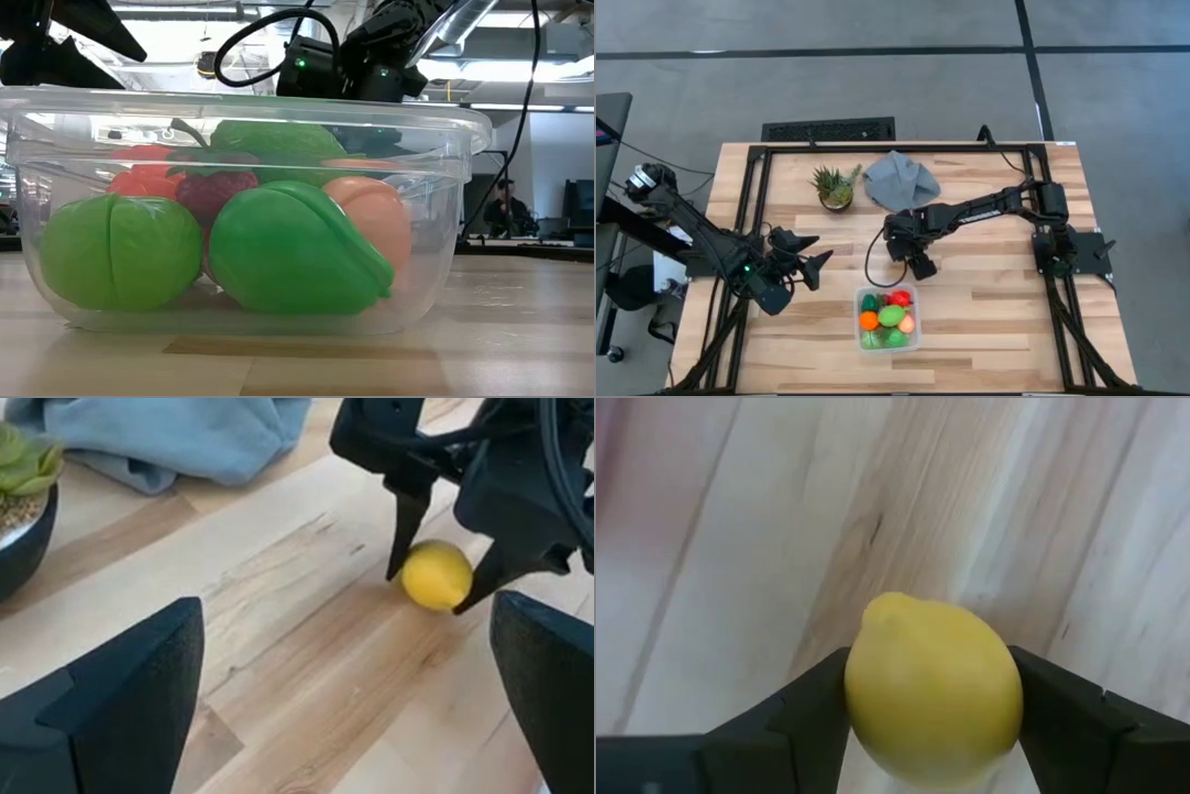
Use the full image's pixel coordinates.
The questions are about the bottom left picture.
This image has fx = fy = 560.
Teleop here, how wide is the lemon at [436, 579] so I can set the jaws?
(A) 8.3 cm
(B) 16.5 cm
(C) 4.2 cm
C
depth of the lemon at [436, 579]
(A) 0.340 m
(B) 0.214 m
A
